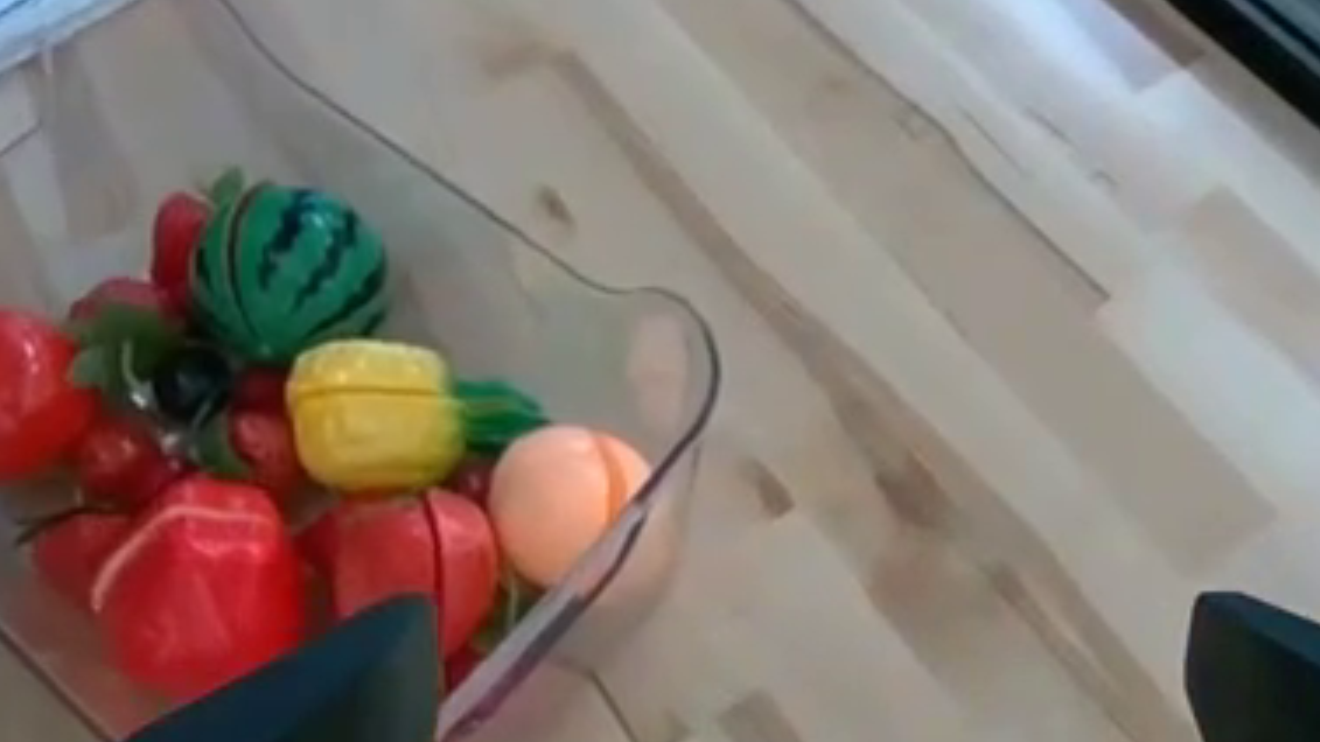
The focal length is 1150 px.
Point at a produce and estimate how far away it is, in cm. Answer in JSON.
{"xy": [390, 418], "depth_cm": 34.5}
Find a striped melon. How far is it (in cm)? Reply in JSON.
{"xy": [292, 260], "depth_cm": 35.7}
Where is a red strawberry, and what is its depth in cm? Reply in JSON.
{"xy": [180, 218], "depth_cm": 37.2}
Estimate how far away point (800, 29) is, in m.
0.48
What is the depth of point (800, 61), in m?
0.48
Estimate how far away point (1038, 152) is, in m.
0.45
